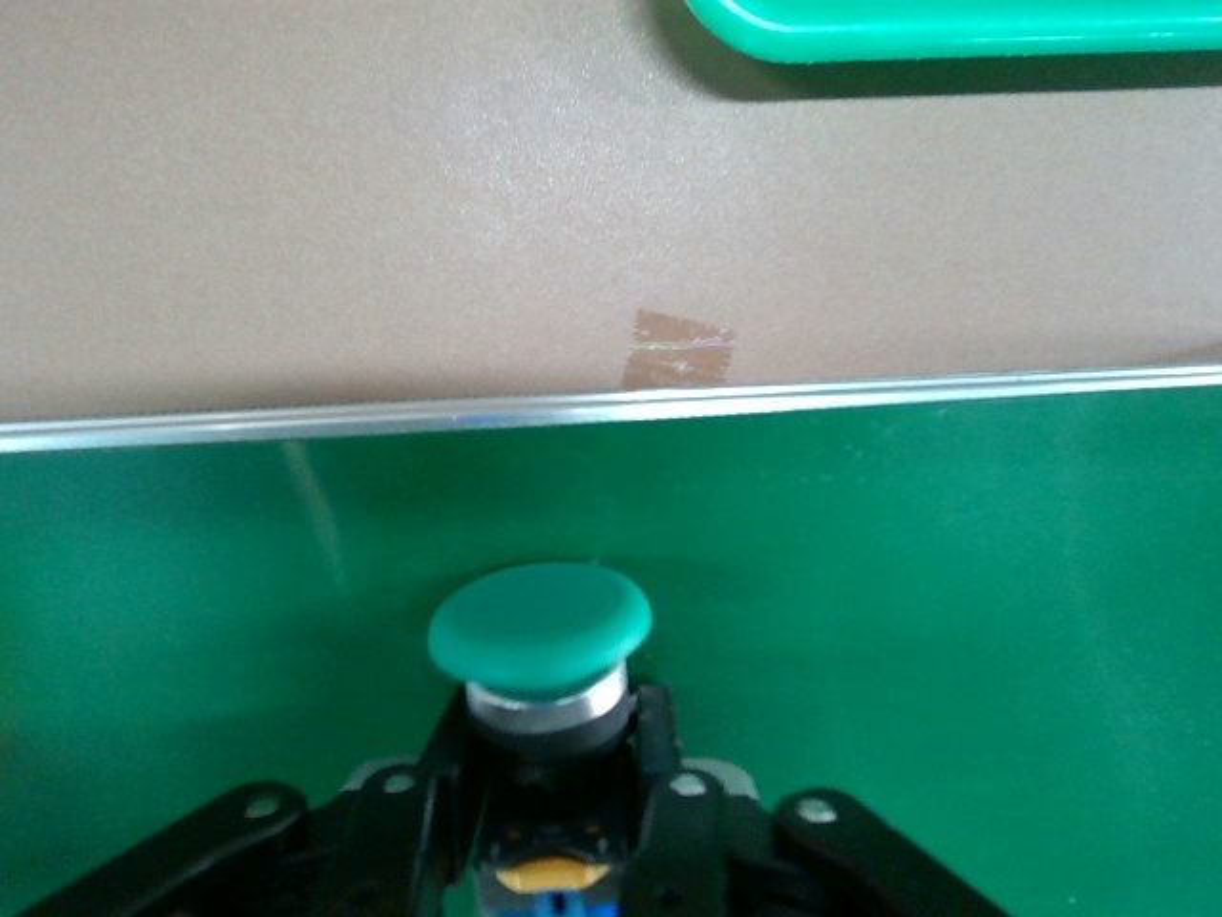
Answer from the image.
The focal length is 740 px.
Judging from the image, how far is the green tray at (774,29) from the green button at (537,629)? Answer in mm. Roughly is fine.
The real-world distance between the green tray at (774,29) and the green button at (537,629) is approximately 146 millimetres.
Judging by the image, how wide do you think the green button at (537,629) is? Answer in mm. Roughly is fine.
From the image, the width of the green button at (537,629) is estimated at 39 millimetres.
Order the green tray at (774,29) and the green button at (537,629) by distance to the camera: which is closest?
For the green tray at (774,29) versus the green button at (537,629), closer to the camera is the green button.
